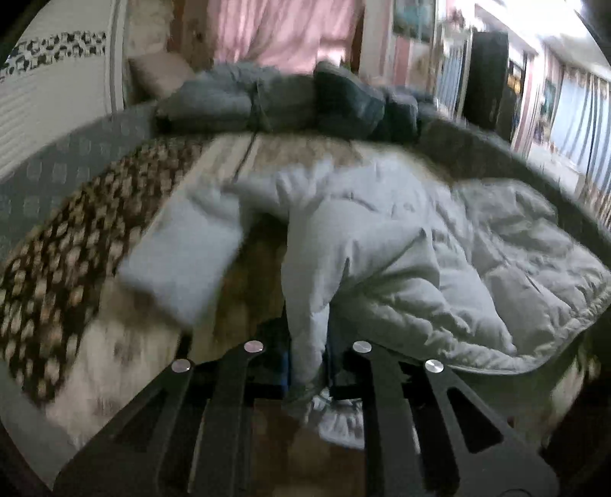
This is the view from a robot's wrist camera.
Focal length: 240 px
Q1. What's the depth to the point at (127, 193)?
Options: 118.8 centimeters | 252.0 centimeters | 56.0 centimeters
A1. 56.0 centimeters

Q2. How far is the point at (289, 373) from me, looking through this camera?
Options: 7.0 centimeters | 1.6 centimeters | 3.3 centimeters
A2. 7.0 centimeters

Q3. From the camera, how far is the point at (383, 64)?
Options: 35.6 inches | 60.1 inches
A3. 60.1 inches

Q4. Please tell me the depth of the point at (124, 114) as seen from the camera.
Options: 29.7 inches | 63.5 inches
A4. 29.7 inches

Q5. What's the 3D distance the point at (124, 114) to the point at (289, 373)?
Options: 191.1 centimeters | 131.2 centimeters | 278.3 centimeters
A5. 131.2 centimeters

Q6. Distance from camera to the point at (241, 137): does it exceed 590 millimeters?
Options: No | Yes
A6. Yes

